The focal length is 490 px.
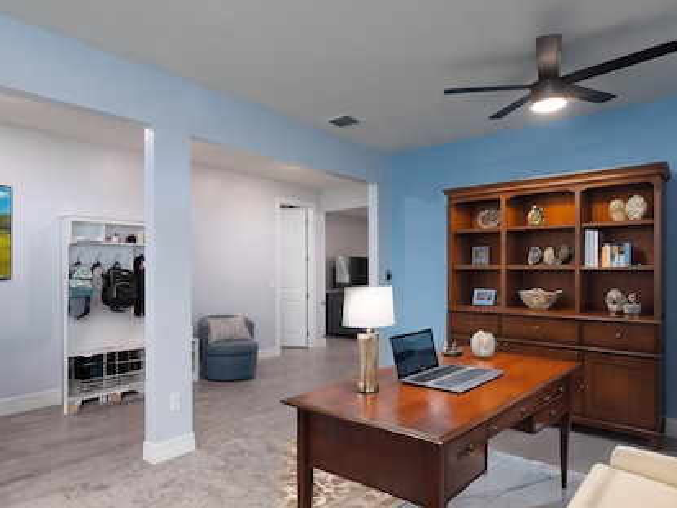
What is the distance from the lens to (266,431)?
3.78m

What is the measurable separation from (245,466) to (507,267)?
2842 millimetres

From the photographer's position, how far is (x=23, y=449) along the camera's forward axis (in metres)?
3.25

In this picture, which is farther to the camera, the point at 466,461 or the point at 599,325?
the point at 599,325

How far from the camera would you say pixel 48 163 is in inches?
175

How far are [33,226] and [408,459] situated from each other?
4197 millimetres

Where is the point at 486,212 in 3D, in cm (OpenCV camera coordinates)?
(138, -39, 484)

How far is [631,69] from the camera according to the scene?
3584 millimetres

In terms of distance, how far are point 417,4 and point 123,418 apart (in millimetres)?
3808

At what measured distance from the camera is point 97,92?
9.59ft

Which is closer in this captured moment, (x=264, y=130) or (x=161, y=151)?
(x=161, y=151)

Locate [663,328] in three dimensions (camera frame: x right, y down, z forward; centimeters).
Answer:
(234, 55, 382)

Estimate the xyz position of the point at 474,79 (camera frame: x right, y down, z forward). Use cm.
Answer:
(95, -124, 365)

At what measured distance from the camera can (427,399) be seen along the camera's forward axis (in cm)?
202

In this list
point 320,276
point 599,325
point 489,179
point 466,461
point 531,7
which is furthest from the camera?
point 320,276

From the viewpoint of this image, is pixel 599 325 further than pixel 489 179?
No

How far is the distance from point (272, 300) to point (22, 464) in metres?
4.25

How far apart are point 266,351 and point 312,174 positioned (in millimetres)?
2579

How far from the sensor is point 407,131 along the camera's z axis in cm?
490

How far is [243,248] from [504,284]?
11.5 feet

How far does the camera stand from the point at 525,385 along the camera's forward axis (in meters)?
2.27

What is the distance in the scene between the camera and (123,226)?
503 cm

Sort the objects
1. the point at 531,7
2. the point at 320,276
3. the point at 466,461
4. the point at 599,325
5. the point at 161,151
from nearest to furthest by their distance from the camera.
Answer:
1. the point at 466,461
2. the point at 531,7
3. the point at 161,151
4. the point at 599,325
5. the point at 320,276
